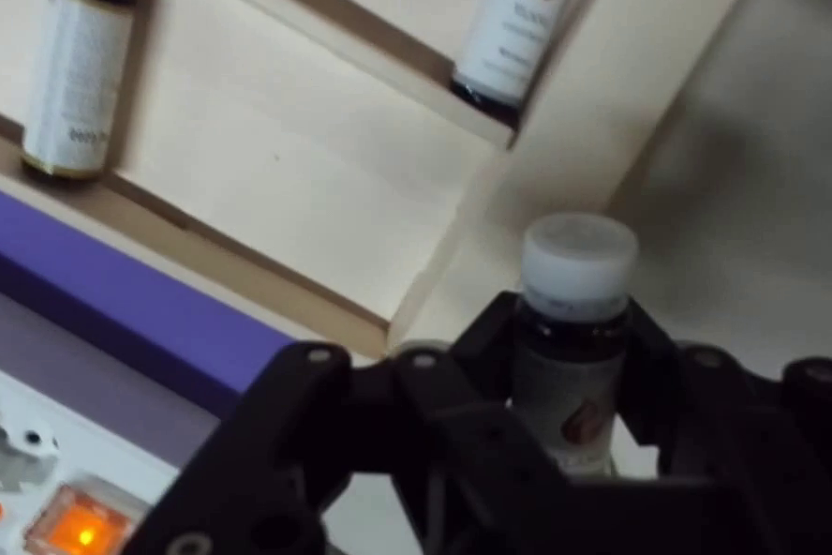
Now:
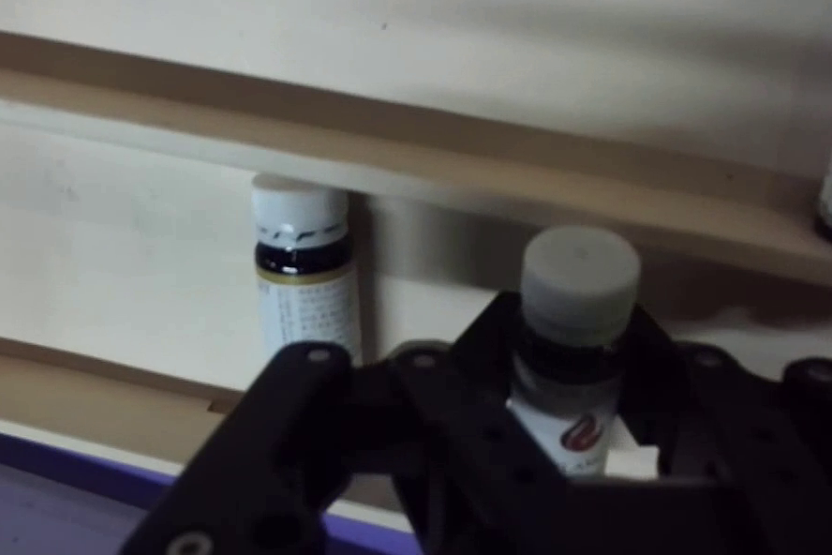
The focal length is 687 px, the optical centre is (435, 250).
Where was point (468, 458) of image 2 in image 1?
on the gripper
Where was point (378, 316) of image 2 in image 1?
[139, 76]
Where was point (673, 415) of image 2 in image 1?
on the gripper
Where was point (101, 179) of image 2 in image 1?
out of view
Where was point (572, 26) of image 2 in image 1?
out of view
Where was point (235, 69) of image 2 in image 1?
out of view
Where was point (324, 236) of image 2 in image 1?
out of view
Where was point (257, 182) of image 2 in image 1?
out of view
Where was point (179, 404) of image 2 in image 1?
out of view
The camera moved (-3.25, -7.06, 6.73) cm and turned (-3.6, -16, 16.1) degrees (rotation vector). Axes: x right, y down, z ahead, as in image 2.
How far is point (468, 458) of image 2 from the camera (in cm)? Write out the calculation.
In image 1: it moves with the camera, so can't triangulate
Depth by eye ≈ 9.3 cm
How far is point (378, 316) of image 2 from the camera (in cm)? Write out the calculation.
In image 1: (139, 76)
Lens distortion: small
Without the rotation = (139, 76) rotated by (3.6, 16, -16.1) degrees = (303, 104)
Shift in y = 104 - 316 = -212 px
Pixels from centre = 104 - 250 = -146 px
Depth = (focal length × move down - pixels from centre × move ahead) / shift = (687 × (-7.06) - (-146) × 6.73) / (-212) = (-4850.22 - (-982.58)) / (-212) = -3867.64 / (-212) = 18.2 cm
